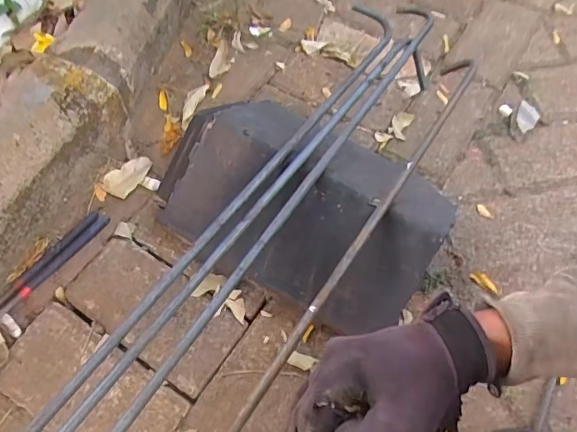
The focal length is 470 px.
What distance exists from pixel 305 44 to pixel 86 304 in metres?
0.484

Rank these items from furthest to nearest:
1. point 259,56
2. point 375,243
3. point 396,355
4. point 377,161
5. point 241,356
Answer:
point 259,56, point 377,161, point 241,356, point 375,243, point 396,355

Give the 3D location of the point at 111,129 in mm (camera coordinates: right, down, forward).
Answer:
(-231, -113, 612)

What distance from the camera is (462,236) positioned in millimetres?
595

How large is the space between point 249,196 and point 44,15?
0.453 meters

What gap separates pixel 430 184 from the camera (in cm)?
62.1

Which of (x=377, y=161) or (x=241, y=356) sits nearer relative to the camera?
(x=241, y=356)

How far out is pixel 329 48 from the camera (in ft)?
2.373

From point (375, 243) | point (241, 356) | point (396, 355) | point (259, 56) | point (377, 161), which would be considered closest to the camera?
point (396, 355)

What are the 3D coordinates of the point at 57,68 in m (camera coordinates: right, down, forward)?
(-0.276, -0.177, 0.562)

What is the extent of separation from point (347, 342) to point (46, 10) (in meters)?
0.652

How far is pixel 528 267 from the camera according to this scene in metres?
0.579

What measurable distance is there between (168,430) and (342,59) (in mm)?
561

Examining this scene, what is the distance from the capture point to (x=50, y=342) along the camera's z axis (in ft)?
1.688

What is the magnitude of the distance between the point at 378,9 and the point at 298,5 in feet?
0.511

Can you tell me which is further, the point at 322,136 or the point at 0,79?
the point at 0,79

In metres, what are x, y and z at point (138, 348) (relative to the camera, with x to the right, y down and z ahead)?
(-0.127, 0.113, 0.398)

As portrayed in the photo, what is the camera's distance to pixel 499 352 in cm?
30.9

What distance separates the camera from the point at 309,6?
2.491 feet

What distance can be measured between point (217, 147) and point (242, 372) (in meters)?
0.252

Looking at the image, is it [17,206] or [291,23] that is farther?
[291,23]

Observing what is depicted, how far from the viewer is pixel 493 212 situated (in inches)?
24.18

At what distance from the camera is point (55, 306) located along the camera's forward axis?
1.746ft
